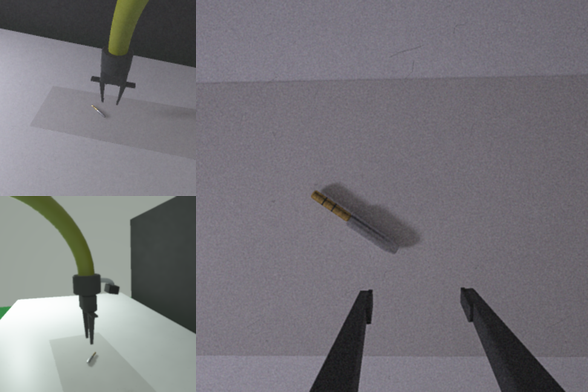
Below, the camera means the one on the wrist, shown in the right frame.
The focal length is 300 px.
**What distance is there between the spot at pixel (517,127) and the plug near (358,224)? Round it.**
12 cm.

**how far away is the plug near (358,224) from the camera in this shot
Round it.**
20 cm.

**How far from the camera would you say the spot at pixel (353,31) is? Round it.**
19 cm.

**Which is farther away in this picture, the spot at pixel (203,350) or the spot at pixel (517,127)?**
The spot at pixel (203,350).

